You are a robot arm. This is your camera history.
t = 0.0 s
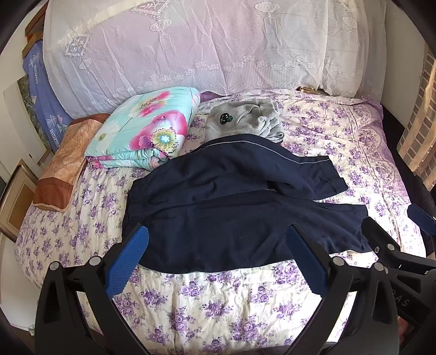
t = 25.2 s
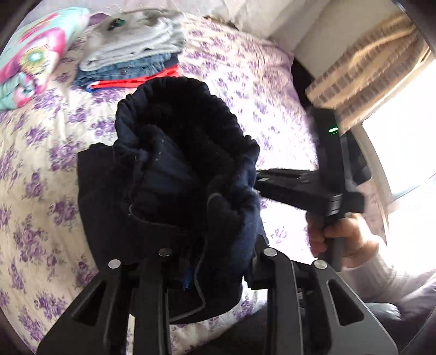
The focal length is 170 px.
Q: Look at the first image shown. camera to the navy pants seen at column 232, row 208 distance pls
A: The z-distance from the camera to the navy pants seen at column 232, row 208 is 44.8 centimeters.
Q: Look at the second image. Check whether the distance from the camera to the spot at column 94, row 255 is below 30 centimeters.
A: yes
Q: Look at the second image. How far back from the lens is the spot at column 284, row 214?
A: The spot at column 284, row 214 has a depth from the camera of 40.2 centimeters.
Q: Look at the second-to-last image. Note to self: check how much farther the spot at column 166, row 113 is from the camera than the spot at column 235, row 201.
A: The front-to-back separation from the spot at column 235, row 201 back to the spot at column 166, row 113 is 12.7 centimeters.
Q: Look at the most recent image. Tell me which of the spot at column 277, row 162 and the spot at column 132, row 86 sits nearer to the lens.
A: The spot at column 277, row 162 and the spot at column 132, row 86 differ in depth, and the closer of them is the spot at column 132, row 86.
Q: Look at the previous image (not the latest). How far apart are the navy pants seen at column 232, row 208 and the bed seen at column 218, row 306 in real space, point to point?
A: The navy pants seen at column 232, row 208 and the bed seen at column 218, row 306 sit about 25.8 centimeters from each other.
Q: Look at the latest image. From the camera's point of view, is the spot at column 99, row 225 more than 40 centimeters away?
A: no
